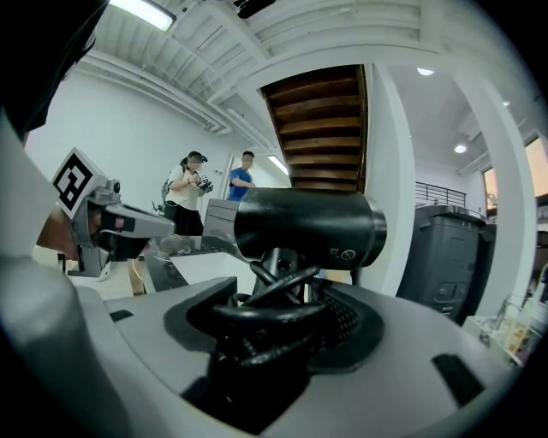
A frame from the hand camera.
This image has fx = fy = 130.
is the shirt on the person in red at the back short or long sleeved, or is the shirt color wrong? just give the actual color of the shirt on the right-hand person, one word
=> Blue
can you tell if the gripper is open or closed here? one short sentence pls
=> No, the gripper's jaws can't be made out clearly enough to tell.
distance camera point (x=390, y=207)
I need it in centimetres.
=> 67.0
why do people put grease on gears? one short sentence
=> Grease cuts friction and wear between the gear teeth.
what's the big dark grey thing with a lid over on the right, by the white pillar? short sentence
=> It looks like a large plastic trash bin.
